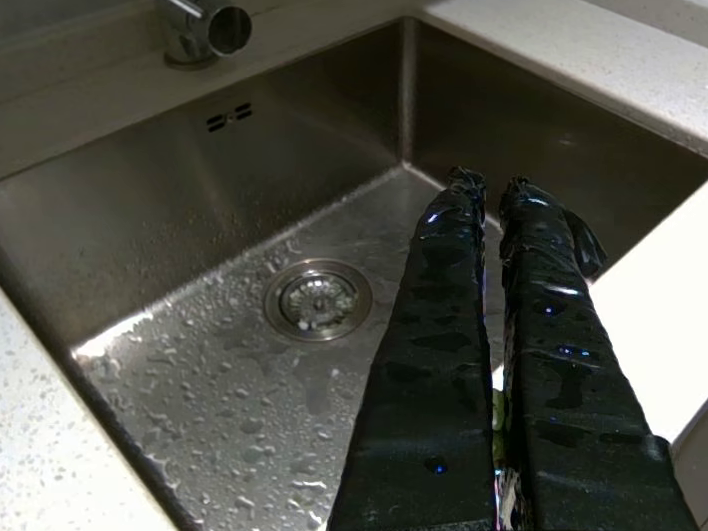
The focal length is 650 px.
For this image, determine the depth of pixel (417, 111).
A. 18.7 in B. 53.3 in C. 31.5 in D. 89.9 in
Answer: C.
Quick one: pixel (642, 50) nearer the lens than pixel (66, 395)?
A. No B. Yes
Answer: A.
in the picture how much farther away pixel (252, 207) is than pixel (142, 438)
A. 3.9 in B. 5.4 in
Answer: B.
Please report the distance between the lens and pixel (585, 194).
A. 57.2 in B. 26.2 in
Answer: B.
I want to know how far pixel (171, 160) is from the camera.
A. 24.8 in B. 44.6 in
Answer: A.
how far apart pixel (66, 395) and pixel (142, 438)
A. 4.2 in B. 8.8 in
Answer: B.
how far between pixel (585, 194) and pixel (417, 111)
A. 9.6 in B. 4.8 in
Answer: A.
